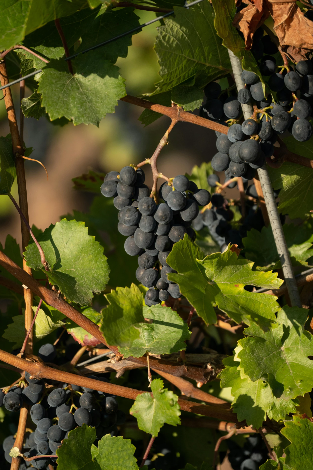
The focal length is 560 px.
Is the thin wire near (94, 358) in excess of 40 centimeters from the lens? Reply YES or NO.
YES
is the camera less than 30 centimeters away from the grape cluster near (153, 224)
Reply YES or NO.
NO
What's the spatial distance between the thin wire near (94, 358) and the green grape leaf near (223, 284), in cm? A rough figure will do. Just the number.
15
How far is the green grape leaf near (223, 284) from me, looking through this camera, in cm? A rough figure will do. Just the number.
48
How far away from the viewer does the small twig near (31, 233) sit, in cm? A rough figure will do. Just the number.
50
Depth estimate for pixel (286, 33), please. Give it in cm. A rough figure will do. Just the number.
47
